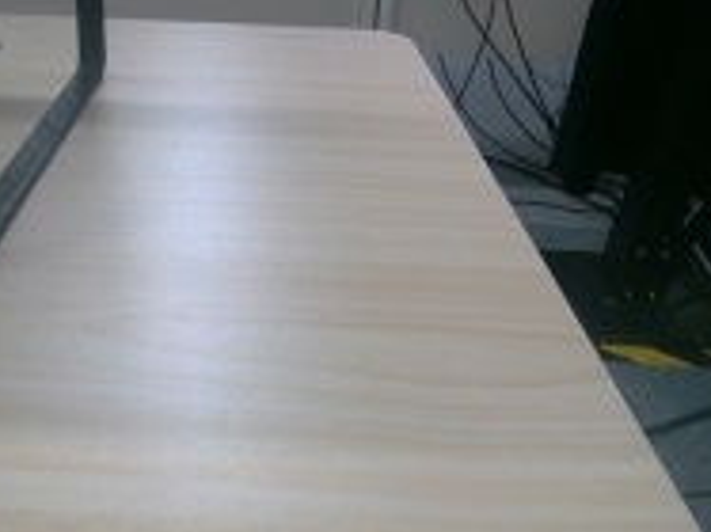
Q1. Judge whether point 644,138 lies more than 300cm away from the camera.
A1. Nope

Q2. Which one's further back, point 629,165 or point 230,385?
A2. point 629,165

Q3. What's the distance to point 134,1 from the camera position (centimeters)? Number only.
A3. 152

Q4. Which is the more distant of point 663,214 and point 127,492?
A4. point 663,214

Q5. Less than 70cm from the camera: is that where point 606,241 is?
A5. Nope

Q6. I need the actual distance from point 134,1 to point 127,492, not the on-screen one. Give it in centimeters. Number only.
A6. 151

